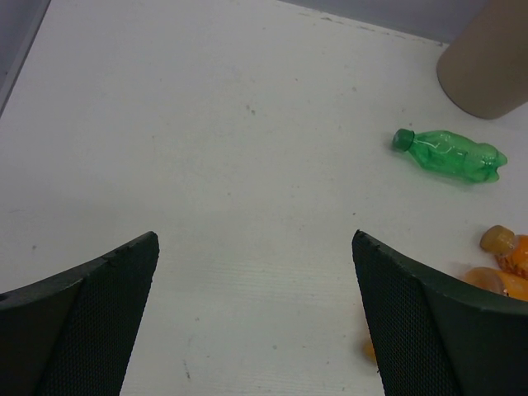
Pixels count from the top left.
(1) Which half of the photo should I crop off to keep the orange bottle at pixel (499, 241), right or left?
Solution: left
(2) Ranked by vertical place in the image, with rank 1 nearest the top edge, which of the orange bottle at pixel (499, 241) or the green bottle at pixel (442, 152) has the lower-numbered rank?
Solution: the green bottle
